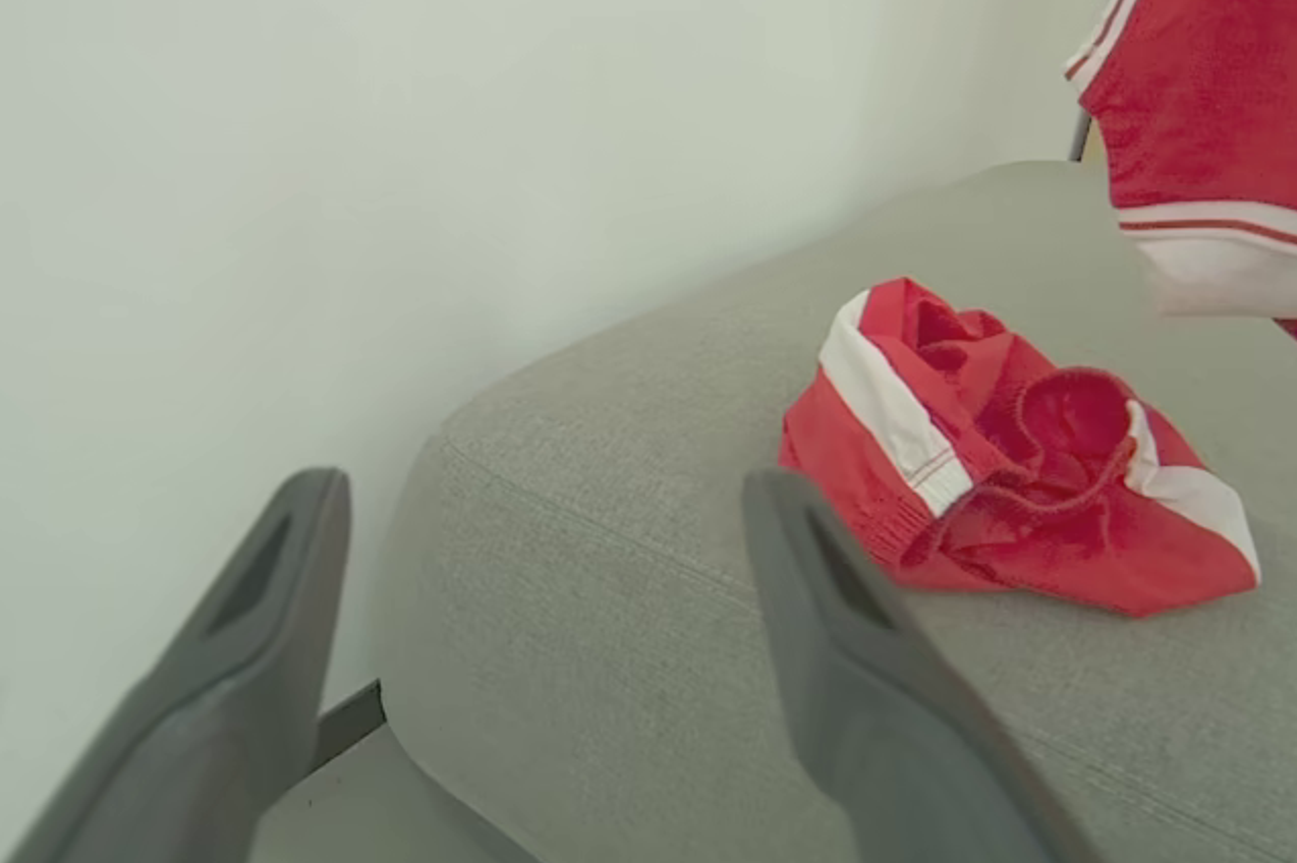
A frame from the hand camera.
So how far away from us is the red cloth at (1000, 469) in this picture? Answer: 0.398 m
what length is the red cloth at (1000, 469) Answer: 0.189 m
